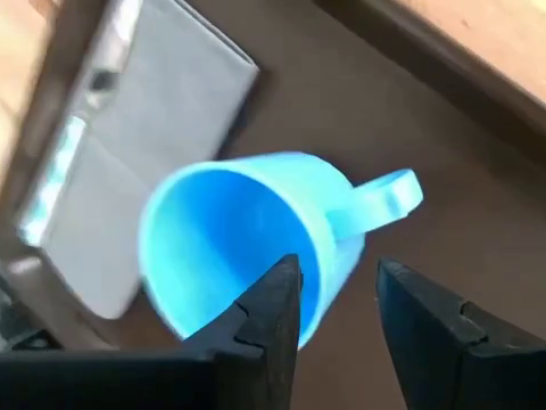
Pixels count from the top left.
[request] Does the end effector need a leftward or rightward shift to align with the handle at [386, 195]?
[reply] right
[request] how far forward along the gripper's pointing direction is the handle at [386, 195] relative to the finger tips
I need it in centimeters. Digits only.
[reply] 3.4
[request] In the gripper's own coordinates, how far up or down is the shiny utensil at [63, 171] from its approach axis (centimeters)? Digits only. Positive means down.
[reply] 2.0
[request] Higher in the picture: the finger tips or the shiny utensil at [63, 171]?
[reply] the shiny utensil at [63, 171]
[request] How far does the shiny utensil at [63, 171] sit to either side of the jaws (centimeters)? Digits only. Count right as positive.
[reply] -20.4
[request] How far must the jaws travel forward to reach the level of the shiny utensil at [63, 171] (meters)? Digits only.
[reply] 0.183
